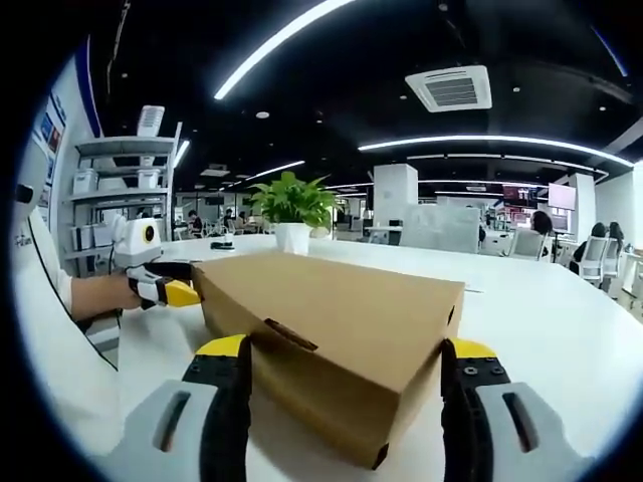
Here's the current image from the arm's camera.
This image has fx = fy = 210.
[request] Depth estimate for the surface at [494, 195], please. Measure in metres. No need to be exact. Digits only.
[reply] 4.61
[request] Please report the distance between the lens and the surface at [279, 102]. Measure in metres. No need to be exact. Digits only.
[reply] 2.56
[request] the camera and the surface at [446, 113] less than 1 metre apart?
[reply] No
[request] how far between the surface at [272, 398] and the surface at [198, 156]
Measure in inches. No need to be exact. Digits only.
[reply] 219
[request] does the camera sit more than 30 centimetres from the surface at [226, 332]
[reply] No
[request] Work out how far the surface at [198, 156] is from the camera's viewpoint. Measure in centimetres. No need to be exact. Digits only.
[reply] 396
